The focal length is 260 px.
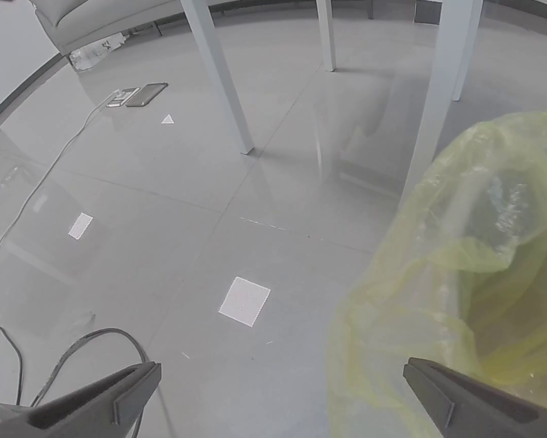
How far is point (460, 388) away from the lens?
0.06 m

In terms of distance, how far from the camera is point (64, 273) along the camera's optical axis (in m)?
0.47

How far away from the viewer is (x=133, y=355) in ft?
1.13

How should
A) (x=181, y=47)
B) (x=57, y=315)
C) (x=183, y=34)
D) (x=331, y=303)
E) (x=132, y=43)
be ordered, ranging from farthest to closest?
(x=132, y=43)
(x=183, y=34)
(x=181, y=47)
(x=57, y=315)
(x=331, y=303)

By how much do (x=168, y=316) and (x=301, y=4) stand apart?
5.136ft

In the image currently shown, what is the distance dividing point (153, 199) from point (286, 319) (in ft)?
1.23

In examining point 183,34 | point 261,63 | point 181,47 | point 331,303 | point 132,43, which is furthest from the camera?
point 132,43

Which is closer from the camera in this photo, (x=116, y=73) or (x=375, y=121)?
(x=375, y=121)

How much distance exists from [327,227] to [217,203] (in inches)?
8.01

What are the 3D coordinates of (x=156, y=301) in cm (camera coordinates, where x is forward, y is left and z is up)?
(39.1, 18.8, -12.9)

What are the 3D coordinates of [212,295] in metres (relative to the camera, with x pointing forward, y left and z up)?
(0.376, 0.090, -0.113)

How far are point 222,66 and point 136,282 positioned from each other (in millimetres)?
387

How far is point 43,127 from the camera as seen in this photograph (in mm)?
1071

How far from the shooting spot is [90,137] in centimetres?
79.7

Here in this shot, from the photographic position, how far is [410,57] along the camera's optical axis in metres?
0.66

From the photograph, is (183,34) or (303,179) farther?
(183,34)

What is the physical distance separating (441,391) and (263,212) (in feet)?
1.28

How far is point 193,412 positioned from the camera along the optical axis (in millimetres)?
284

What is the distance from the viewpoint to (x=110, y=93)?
3.287ft

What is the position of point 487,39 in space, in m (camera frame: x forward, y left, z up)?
(0.703, -0.793, 0.686)

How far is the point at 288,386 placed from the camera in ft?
0.93

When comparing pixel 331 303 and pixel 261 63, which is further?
pixel 261 63

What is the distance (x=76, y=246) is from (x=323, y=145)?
0.57 metres
